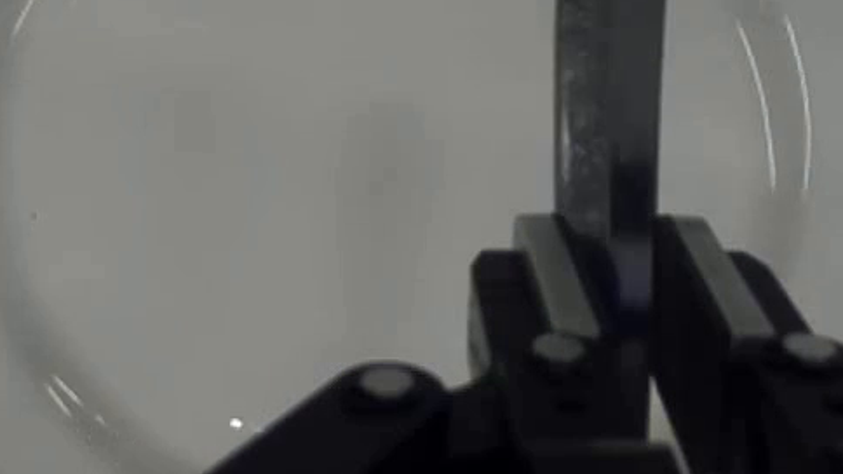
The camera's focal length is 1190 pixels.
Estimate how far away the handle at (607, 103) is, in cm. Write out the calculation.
Physical span ≈ 1.5 cm
Endpoints: (555, 101), (659, 106)
Span in pixels = √((659 - 555)² + (106 - 101)²) = 104 px
Distance = focal length · physical span / span in pixels = 1190 · 1.5 / 104 = 17.2 cm
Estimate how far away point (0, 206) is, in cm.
26.2
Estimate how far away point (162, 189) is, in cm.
26.0
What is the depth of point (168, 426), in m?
0.28
